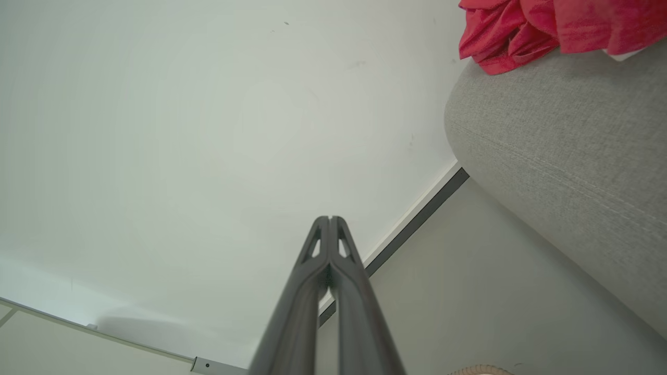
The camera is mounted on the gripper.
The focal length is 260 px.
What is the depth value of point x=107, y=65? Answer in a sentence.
In this image, the depth of point x=107, y=65 is roughly 50.7 cm.
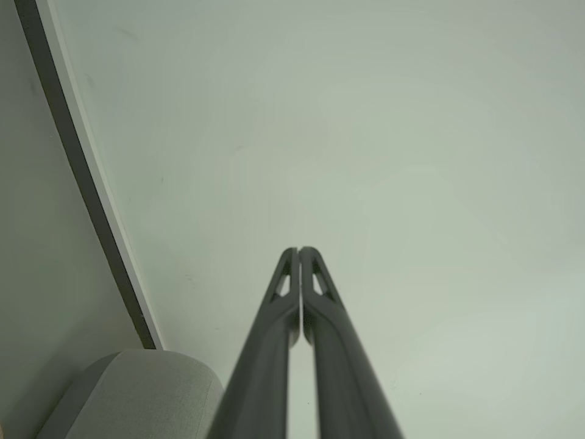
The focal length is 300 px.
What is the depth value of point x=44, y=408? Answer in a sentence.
In this image, the depth of point x=44, y=408 is roughly 56.5 cm.
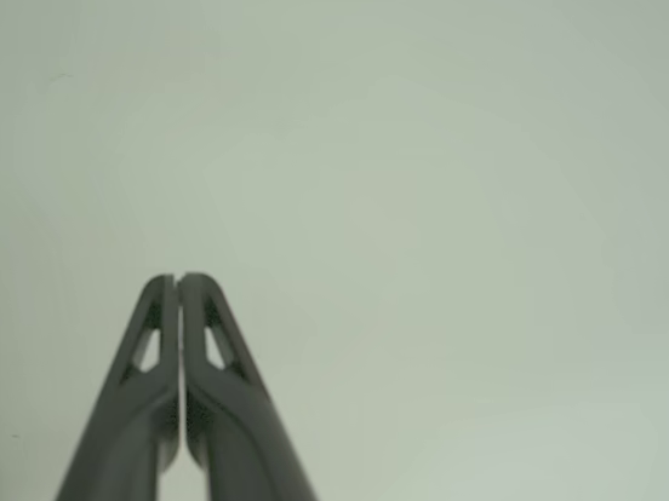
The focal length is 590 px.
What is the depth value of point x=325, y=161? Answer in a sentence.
In this image, the depth of point x=325, y=161 is roughly 68.0 cm.
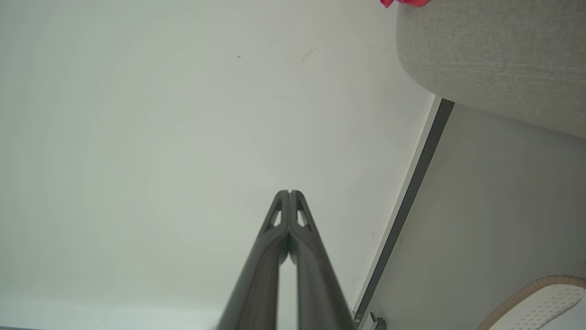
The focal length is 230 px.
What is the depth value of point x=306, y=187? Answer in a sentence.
In this image, the depth of point x=306, y=187 is roughly 71.8 cm.
